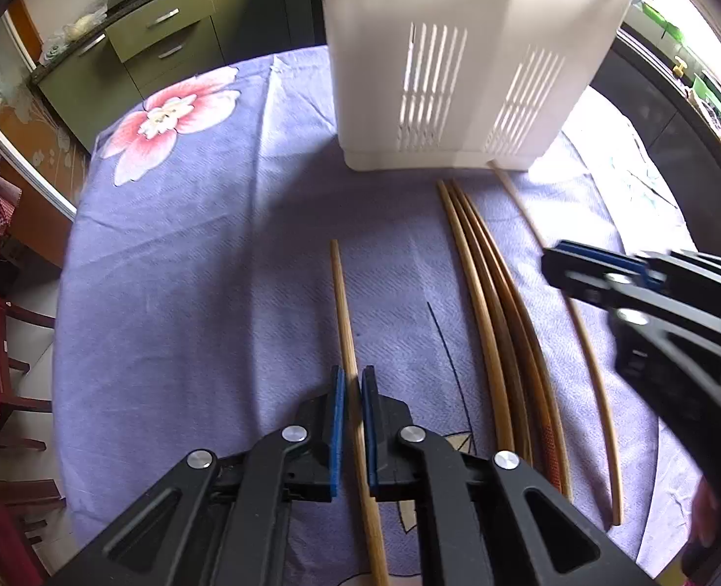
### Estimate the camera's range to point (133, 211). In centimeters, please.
~16.6 centimetres

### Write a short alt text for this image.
Black grippers and thin wooden sticks on a cloth-covered table beside a white container.

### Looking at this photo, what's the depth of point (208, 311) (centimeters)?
~14.1 centimetres

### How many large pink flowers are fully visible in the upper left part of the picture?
One

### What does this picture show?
Black gripper jaws are around a thin wooden stick on a purple floral tablecloth, with more sticks and a slotted white container nearby and a second black gripper at the right.

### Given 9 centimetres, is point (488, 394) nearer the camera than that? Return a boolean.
False

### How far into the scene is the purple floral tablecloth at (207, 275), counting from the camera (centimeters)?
~14.8 centimetres

